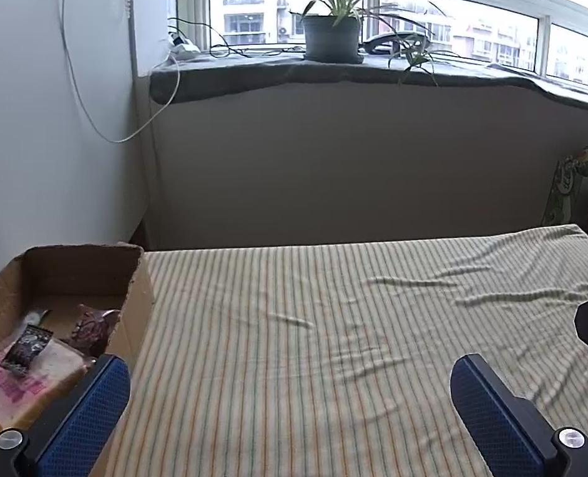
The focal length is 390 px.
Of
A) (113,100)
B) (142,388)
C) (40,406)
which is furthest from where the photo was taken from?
(113,100)

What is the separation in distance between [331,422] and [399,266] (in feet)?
0.752

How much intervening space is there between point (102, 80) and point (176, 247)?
18.92 inches

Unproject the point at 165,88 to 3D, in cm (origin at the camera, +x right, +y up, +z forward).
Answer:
(-27.4, 32.3, 74.8)

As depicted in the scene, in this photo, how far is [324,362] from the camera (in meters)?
0.323

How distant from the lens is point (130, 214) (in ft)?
2.498

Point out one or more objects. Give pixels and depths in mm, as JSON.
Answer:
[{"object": "striped bed cover", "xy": [361, 392], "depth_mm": 293}, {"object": "snacks", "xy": [11, 380], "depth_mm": 209}, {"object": "small dark sachet", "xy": [27, 348], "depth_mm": 231}, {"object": "open cardboard box", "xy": [133, 311], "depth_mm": 310}]

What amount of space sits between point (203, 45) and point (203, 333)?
4.359 feet

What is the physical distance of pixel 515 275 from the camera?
0.427 m

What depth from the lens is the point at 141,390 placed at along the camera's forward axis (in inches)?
11.27

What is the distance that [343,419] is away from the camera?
0.880 feet

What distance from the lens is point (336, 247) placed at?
1.575 ft

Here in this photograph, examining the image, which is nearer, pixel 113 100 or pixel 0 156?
pixel 0 156

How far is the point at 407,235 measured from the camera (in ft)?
3.146

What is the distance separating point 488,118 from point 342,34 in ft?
1.318

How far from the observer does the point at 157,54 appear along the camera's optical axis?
86.6 centimetres

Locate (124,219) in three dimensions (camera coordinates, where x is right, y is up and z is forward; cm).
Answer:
(-34.5, 3.9, 73.1)

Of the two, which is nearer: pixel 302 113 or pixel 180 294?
pixel 180 294
